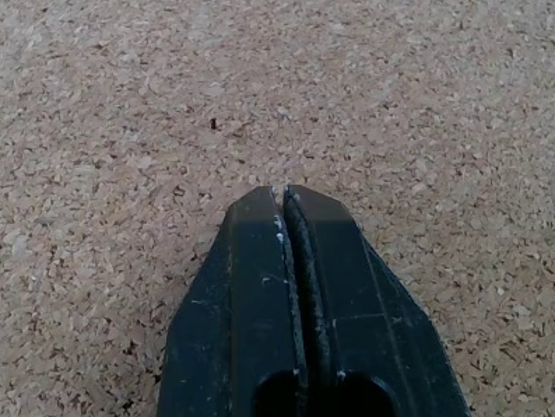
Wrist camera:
Input: Taking depth into account, what's the distance between the point at (379, 287) and the point at (70, 307)? [cm] Digits only.
Output: 5.5
Input: How far off is the point at (364, 284) from the point at (99, 53)? [cm] Digits only.
Output: 9.3
Input: Between the point at (364, 284) and the point at (99, 53), how much farther out is the latter? [cm] Digits only.
Output: 5.9
Input: what is distance between the point at (477, 23) and the point at (445, 112)
[cm] Digits only.
Output: 3.4
Input: distance camera the point at (76, 267)
[cm] Digits only.
Output: 10.0
Input: The point at (379, 287) further away than the point at (445, 112)?
Output: no
